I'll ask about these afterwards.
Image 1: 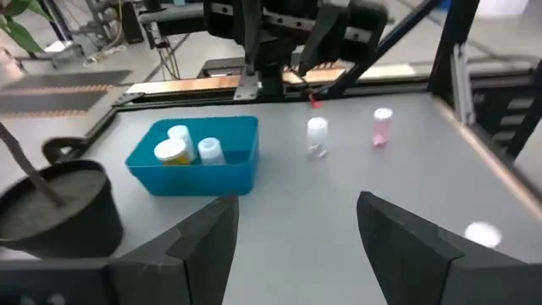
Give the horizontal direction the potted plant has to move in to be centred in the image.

Right.

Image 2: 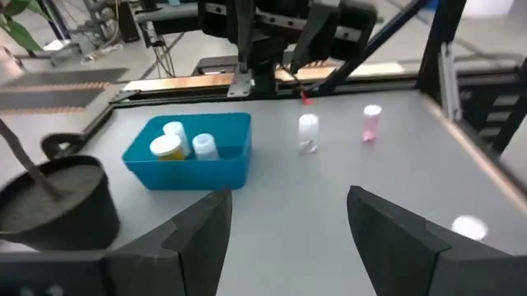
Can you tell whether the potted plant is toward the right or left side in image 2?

Left.

